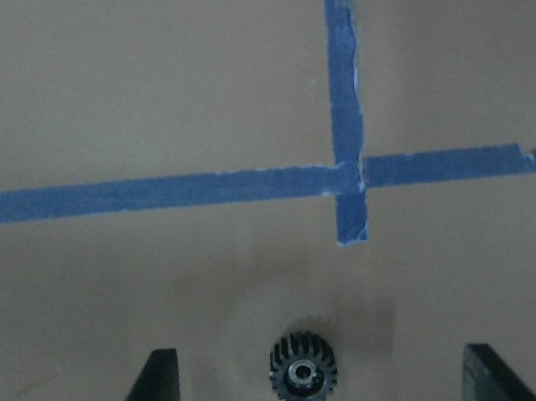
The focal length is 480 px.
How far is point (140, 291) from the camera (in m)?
0.153
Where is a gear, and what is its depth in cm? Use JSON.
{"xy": [303, 365], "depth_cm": 15.5}
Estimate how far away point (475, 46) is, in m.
0.144
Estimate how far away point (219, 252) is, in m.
0.152
